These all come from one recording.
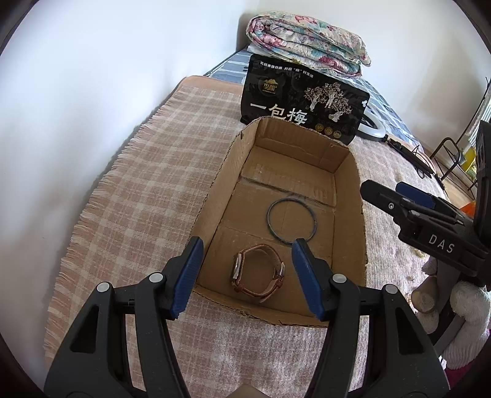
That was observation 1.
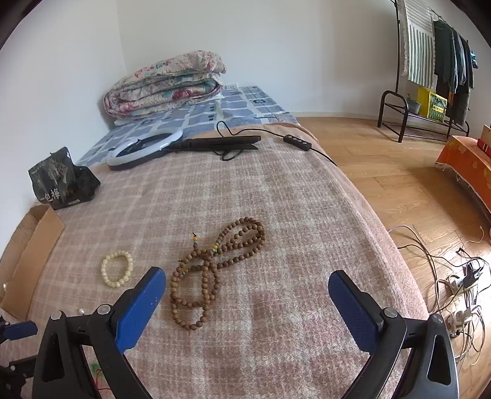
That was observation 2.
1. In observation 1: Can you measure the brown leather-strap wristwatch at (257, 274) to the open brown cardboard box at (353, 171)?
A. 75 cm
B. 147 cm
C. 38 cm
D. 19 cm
D.
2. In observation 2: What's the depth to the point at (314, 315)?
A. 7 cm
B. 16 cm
B.
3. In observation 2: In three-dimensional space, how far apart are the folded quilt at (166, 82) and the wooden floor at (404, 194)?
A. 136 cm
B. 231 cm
A.
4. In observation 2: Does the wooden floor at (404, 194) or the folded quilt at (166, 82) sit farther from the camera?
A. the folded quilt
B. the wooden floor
A.
